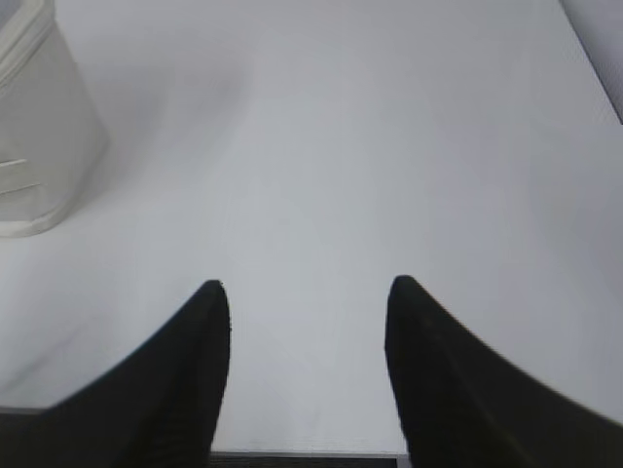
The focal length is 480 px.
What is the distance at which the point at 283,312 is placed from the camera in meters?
0.336

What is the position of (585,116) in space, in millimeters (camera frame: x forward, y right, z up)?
(442, 249, 91)

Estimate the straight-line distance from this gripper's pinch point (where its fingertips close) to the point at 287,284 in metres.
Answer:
0.230

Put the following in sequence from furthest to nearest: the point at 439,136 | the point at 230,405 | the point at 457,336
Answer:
the point at 439,136 > the point at 230,405 > the point at 457,336

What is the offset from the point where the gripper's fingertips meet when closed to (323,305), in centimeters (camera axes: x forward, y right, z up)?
(21.7, 0.8, -3.8)

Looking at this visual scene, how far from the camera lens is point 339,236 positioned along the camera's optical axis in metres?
0.372

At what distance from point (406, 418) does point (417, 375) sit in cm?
1.6

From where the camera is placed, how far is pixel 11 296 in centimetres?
35.1

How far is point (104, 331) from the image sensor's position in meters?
0.333

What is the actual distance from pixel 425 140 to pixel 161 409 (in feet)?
1.287

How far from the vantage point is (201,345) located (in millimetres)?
93

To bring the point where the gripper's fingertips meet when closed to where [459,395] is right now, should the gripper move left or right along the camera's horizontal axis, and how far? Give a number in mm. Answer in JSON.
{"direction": "right", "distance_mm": 23}

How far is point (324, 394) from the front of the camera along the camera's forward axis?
30.2cm

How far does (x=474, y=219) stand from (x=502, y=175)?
0.181 ft

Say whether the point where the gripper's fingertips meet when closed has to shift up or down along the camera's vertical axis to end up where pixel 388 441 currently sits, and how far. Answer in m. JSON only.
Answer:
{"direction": "down", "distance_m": 0.107}

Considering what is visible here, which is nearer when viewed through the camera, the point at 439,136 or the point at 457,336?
the point at 457,336

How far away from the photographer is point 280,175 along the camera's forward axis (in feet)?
1.352

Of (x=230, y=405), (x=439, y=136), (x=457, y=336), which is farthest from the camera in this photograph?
(x=439, y=136)

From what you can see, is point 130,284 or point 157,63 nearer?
point 130,284

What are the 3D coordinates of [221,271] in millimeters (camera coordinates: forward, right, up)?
(357, -69, -41)

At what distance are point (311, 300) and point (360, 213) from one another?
0.284ft

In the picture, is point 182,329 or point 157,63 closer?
point 182,329

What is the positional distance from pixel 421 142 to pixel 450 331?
357mm

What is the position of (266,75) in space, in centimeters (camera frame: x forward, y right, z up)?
(49.2, -4.9, 14.5)

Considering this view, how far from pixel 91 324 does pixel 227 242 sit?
0.109 m

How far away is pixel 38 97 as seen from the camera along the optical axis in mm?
332

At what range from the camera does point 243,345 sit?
32.3 cm
